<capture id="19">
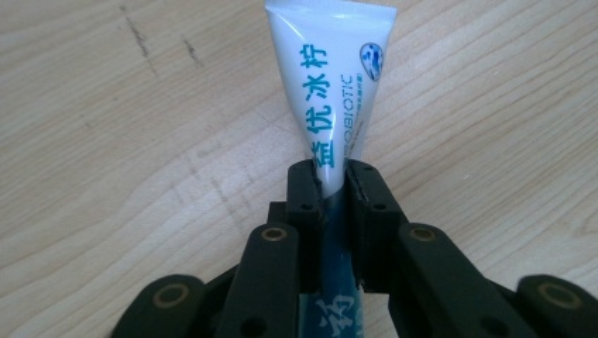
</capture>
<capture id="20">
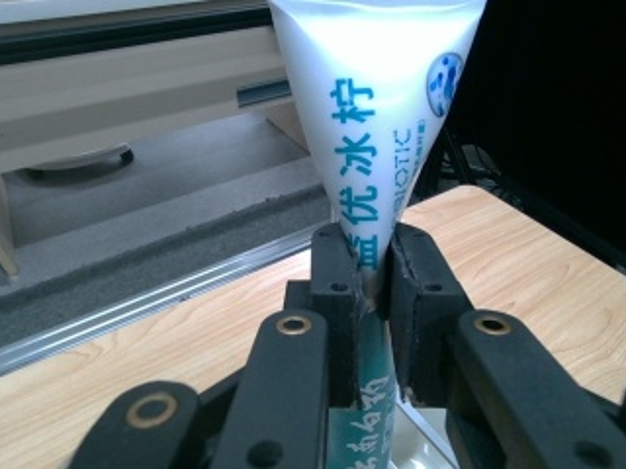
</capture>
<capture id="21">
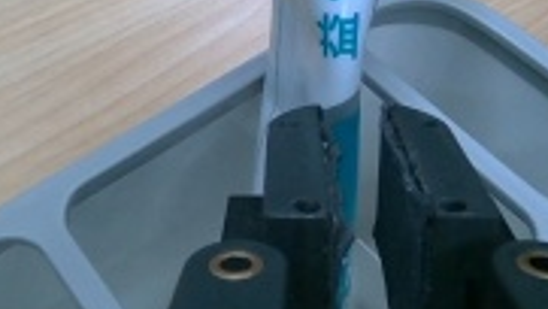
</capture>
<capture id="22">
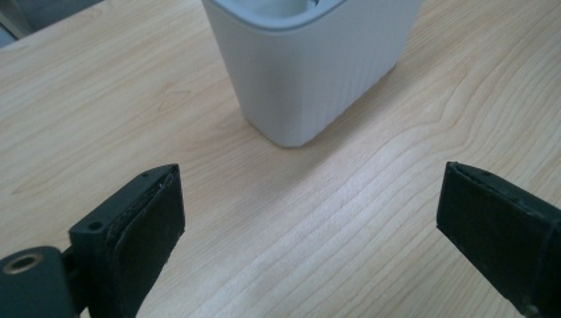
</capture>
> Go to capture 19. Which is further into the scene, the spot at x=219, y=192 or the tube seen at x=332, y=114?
The spot at x=219, y=192.
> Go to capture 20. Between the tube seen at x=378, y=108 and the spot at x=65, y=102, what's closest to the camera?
The tube seen at x=378, y=108.
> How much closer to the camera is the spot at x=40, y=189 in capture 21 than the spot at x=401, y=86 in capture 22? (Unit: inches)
4.5 in.
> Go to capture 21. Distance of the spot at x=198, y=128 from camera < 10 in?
Yes.
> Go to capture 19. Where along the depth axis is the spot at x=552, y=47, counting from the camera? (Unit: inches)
5.7 in.
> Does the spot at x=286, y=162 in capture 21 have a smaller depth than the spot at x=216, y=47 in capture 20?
Yes.
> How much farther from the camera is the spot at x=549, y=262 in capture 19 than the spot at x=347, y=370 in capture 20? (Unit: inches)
2.4 in.
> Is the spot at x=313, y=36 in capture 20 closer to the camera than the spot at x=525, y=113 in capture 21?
Yes.
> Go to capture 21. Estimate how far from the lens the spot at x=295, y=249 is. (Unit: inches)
3.1 in.
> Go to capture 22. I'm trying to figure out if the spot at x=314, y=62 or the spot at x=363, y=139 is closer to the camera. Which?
The spot at x=314, y=62.
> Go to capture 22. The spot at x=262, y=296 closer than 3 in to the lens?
No.
